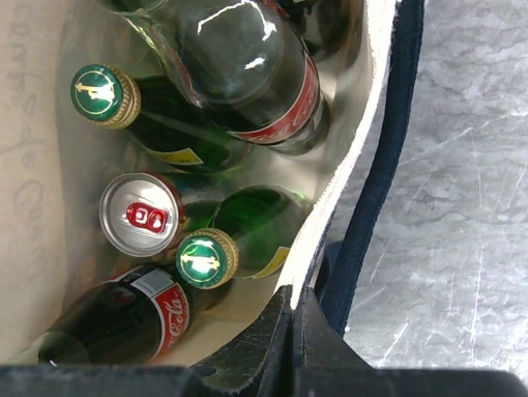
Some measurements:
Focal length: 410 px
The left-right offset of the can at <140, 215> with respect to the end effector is 10 cm left.
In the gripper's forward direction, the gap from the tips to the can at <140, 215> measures 9 cm.
